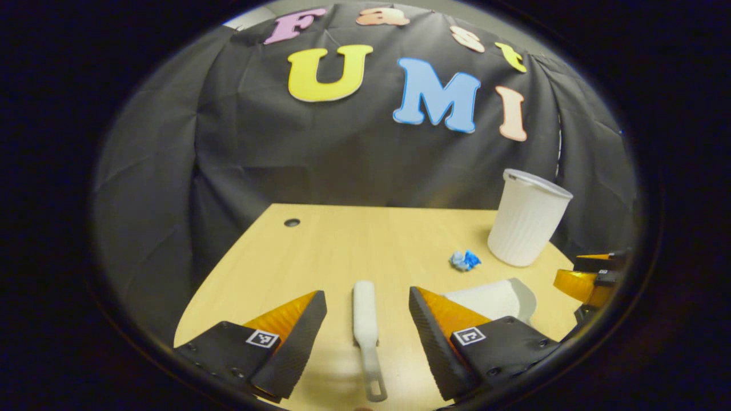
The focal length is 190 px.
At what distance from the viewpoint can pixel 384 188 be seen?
0.741 metres

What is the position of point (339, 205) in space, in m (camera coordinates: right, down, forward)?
(-0.107, -0.014, 0.770)

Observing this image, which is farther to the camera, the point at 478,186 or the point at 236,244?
the point at 478,186

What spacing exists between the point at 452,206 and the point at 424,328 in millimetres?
789

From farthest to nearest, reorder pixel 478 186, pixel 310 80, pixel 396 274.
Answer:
pixel 478 186
pixel 310 80
pixel 396 274

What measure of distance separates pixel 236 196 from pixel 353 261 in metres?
0.653

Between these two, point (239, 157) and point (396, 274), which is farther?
point (239, 157)

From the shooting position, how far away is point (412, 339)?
24.0cm

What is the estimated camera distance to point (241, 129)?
58.7 cm

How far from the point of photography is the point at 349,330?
262 millimetres

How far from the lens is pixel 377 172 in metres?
0.715

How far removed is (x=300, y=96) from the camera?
1.845 feet

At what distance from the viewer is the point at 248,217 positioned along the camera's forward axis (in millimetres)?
745

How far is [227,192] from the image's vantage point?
68.4 cm

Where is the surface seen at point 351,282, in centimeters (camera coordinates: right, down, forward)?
(-3.0, 19.3, 38.6)

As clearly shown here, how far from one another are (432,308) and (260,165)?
795 millimetres

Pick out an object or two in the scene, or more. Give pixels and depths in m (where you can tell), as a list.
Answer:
- crumpled blue paper ball [464, 260]: 0.412 m
- dustpan [495, 297]: 0.300 m
- small white broom [364, 319]: 0.246 m
- white ribbed garbage bin [525, 218]

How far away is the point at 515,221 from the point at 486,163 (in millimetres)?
462
